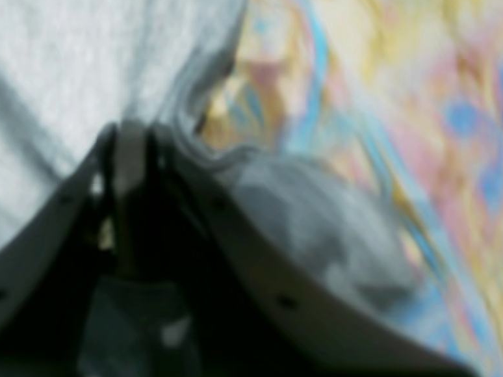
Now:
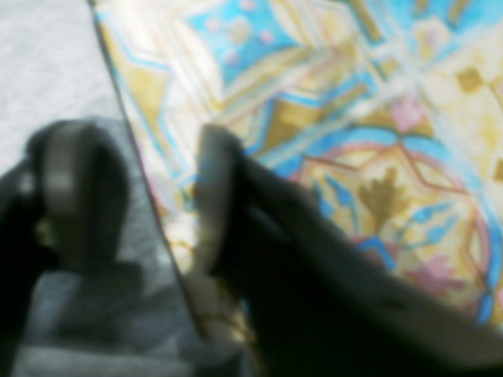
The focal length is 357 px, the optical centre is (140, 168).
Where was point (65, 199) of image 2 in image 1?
moved
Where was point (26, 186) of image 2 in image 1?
on the gripper
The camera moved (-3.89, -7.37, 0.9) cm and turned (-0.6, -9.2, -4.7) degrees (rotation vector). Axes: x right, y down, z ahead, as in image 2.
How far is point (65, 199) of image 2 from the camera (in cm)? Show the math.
Match in image 1: it moved, so can't triangulate
Depth by eye ≈ 8.7 cm
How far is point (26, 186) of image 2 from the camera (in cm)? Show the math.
Match in image 1: it moves with the camera, so can't triangulate
Depth by eye ≈ 8.8 cm
